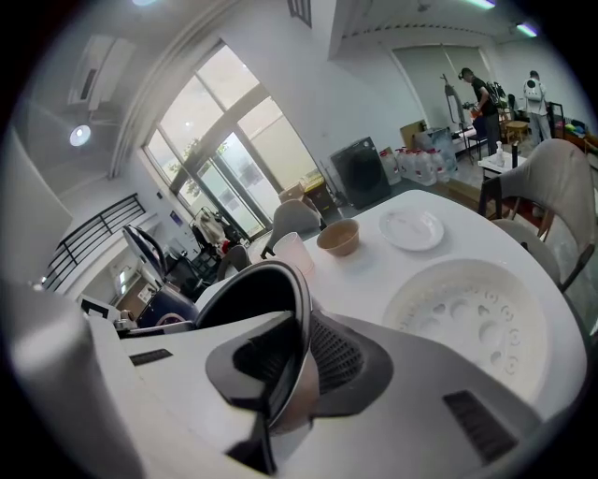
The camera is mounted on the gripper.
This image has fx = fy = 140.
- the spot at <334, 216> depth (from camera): 258 cm
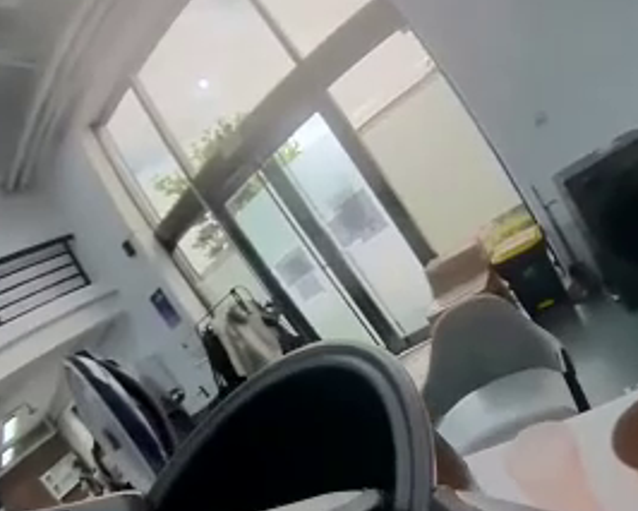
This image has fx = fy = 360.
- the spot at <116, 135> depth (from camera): 498 cm
